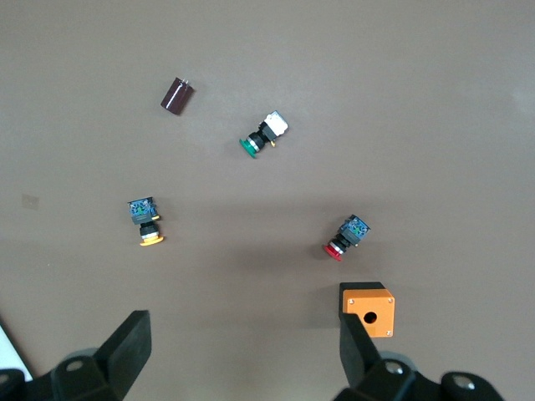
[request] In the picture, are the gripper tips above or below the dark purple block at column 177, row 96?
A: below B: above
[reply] A
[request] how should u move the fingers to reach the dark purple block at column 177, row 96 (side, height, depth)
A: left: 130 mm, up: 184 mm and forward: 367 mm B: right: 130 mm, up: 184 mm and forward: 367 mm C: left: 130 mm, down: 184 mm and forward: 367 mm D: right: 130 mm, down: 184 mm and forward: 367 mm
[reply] A
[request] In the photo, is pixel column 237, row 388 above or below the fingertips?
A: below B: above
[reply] A
